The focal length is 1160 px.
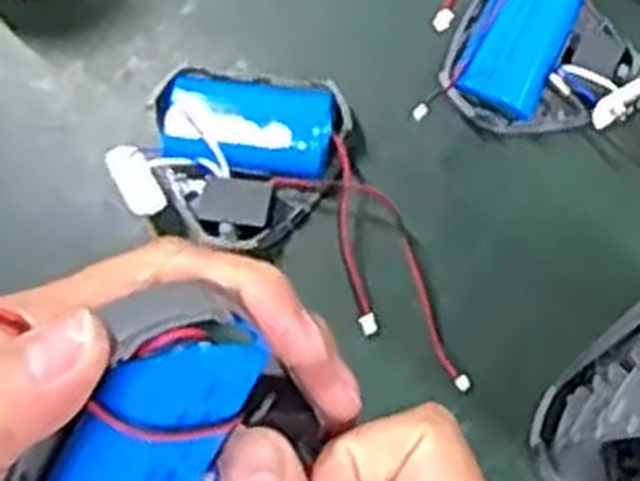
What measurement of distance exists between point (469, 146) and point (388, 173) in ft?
0.121

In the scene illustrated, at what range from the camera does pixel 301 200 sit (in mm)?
490

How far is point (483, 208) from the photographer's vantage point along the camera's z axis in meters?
0.495

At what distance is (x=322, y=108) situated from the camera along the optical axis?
487 mm

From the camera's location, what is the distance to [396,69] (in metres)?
0.510

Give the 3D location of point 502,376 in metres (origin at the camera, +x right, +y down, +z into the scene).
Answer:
(0.075, 0.055, 0.476)

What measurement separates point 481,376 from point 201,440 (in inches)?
8.05

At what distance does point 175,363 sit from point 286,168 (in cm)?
21.6

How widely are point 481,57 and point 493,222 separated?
0.071m

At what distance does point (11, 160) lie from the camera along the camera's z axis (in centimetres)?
52.6

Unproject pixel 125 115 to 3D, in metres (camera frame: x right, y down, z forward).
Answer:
(-0.083, -0.055, 0.517)

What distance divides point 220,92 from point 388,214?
0.088 metres

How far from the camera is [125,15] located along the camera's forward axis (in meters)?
0.533

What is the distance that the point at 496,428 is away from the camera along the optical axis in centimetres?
47.1

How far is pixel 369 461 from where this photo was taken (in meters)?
0.309

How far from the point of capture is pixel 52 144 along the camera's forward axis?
1.708ft

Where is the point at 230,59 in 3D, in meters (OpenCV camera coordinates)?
(-0.039, -0.081, 0.523)
